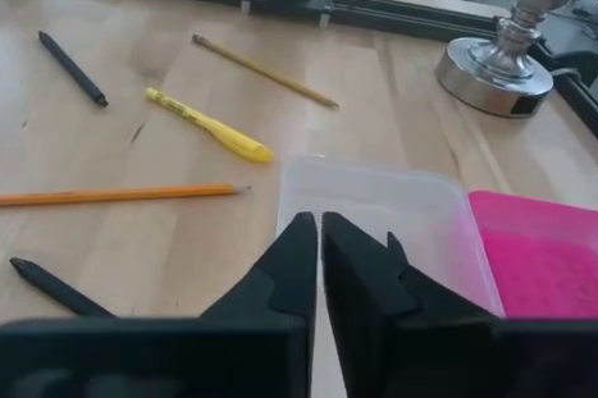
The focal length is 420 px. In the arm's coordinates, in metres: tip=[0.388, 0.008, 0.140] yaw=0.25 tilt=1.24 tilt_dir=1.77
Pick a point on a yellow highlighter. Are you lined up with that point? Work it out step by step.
Yellow highlighter: at (242, 146)
Going straight down, the gripper lands: below the picture
Gap right in the picture ≈ -0.025 m
Gap up in the picture ≈ 0.204 m
Picture right, in the arm's axes = (cos(yaw), sin(yaw)) = (cos(0.25), sin(0.25)) = (0.969, 0.247)
Picture up, in the arm's axes = (-sin(yaw), cos(yaw)) = (-0.247, 0.969)
Move = gap right × picture right + gap up × picture up = -0.025 × (0.969, 0.247) + 0.204 × (-0.247, 0.969) = (-0.075, 0.192) m
Target = tip + move = (0.388, 0.008) + (-0.075, 0.192) = (0.313, 0.200) m
Length of the move = √((-0.075)² + 0.192²) = 0.206 m
Lined up (within 0.02 m)? 0.206 ≥ 0.02, so no
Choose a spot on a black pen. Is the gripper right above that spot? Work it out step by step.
Black pen: at (49, 44)
Going straight down, the gripper lands: below the picture
Gap right in the picture ≈ -0.229 m
Gap up in the picture ≈ 0.324 m
Picture right, in the arm's axes = (cos(yaw), sin(yaw)) = (cos(0.25), sin(0.25)) = (0.969, 0.247)
Picture up, in the arm's axes = (-sin(yaw), cos(yaw)) = (-0.247, 0.969)
Move = gap right × picture right + gap up × picture up = -0.229 × (0.969, 0.247) + 0.324 × (-0.247, 0.969) = (-0.302, 0.257) m
Target = tip + move = (0.388, 0.008) + (-0.302, 0.257) = (0.086, 0.265) m
Length of the move = √((-0.302)² + 0.257²) = 0.397 m
Lined up (within 0.02 m)? 0.397 ≥ 0.02, so no
